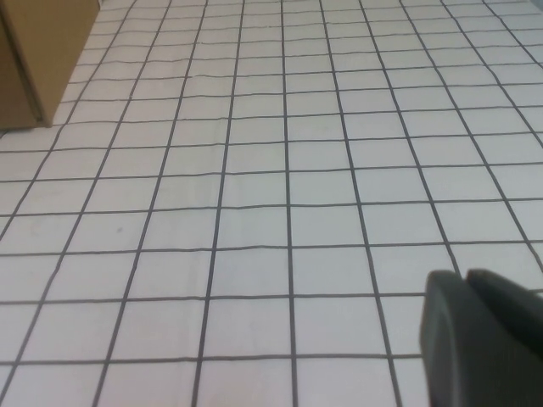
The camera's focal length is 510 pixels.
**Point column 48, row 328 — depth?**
28.2 centimeters.

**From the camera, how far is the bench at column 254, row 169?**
37.9 centimeters.

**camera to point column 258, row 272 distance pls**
30.2 centimeters.

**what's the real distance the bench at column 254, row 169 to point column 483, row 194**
15.8 centimeters.

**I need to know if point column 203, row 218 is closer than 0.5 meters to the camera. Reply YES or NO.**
YES.

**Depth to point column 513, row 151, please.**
37.7 centimeters.

